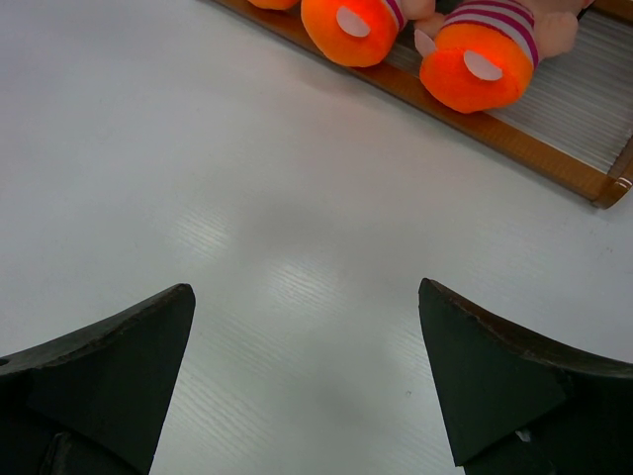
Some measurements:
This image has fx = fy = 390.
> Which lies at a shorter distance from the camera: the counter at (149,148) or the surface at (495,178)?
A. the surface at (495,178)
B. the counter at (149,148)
A.
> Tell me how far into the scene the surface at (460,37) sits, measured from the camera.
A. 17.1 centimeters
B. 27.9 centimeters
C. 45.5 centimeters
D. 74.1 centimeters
B.
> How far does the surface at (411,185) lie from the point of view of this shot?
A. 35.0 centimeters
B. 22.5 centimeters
A.
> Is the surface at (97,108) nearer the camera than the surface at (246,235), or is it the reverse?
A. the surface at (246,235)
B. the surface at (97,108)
A.
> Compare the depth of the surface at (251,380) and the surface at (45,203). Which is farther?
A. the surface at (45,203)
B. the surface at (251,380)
A.
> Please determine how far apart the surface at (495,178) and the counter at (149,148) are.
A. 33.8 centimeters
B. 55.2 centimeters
A.
